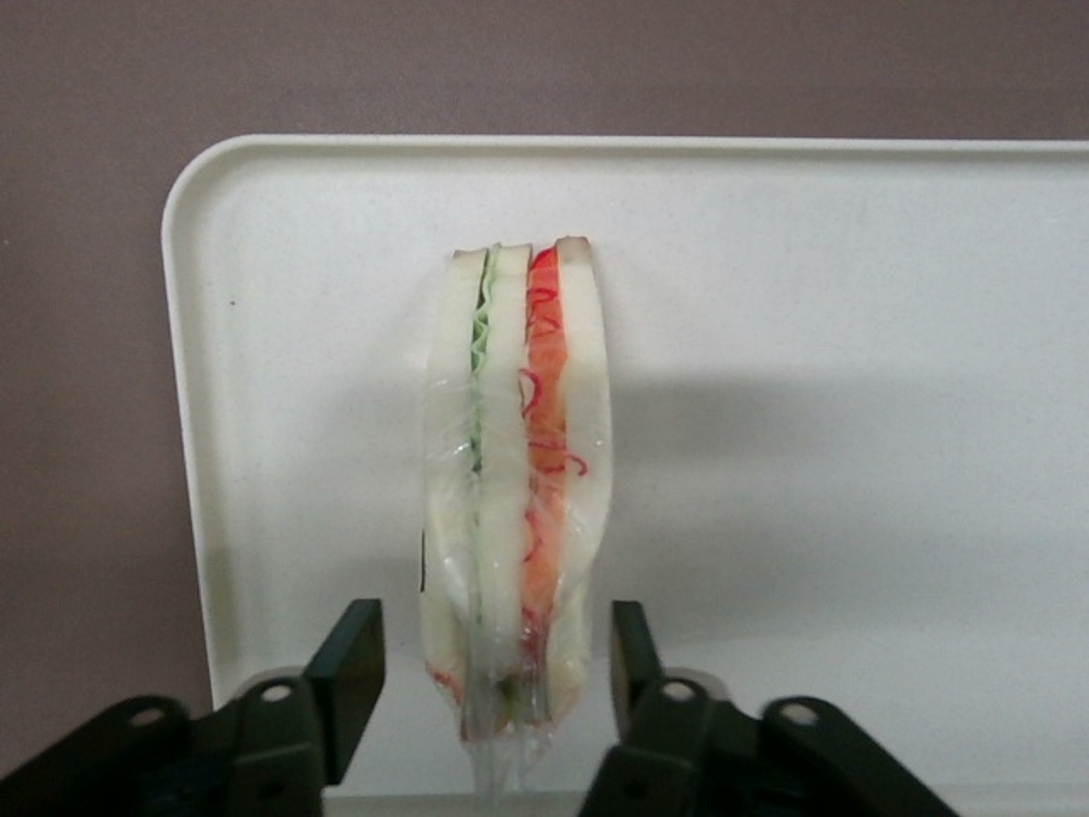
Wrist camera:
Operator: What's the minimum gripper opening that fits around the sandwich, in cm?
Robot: 4.5 centimeters
